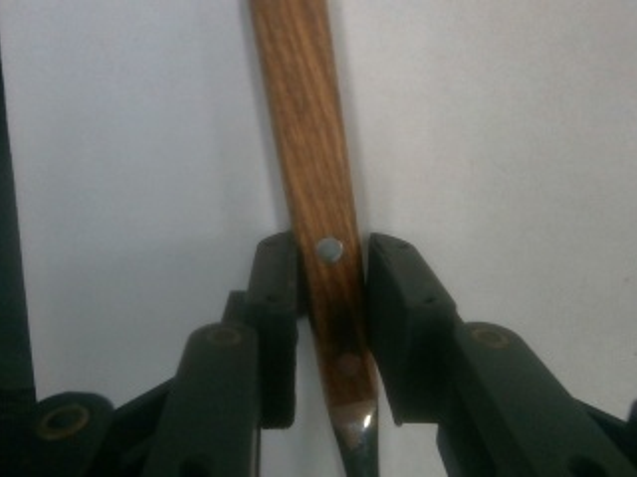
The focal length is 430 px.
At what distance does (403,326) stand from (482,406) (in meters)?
0.018

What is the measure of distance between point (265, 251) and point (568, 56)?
0.088 meters

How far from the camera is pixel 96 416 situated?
5.5cm

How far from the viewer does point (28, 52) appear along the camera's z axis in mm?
100

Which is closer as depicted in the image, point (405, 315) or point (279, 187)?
point (405, 315)

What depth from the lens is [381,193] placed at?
0.361 ft

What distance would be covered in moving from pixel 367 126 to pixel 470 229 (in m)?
0.037

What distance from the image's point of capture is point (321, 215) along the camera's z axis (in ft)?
0.288

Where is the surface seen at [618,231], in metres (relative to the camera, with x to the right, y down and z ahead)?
(0.077, -0.002, 0.116)

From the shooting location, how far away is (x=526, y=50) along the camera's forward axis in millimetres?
107

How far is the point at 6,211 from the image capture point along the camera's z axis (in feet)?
0.354

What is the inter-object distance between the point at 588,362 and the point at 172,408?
115 millimetres

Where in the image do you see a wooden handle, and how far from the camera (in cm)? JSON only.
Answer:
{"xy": [311, 150], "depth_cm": 8.5}

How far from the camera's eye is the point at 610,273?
11.8 cm

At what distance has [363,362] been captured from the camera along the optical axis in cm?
9.3

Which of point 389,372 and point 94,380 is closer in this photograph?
point 389,372

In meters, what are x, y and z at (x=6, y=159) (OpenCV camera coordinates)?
(-0.079, -0.020, 0.105)
